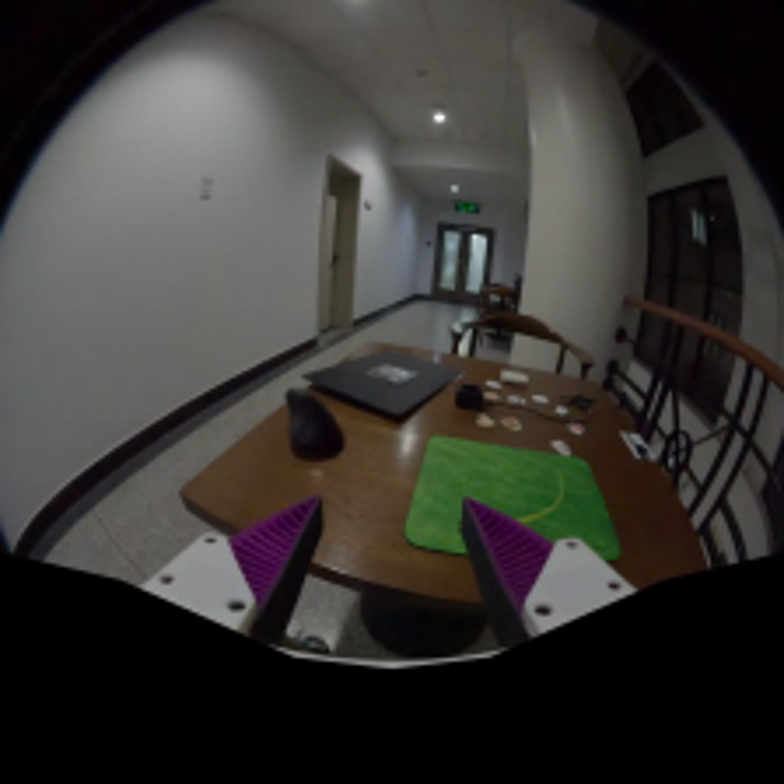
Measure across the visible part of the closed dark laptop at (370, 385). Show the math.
True size: about 26.3 cm
Edges: (313, 385), (446, 385)
Size in the image = 446 - 313 = 133 px
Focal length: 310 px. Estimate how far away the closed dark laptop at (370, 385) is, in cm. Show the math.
Depth = focal length * true size / size in the image = 310 * 26.3 / 133 = 61.3 cm
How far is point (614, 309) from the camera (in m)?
1.263
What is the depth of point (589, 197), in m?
1.101
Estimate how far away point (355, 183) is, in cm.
297.5
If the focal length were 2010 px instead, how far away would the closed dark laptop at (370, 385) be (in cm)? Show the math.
Depth = focal length * true size / size in the image = 2010 * 26.3 / 133 = 397.5 cm
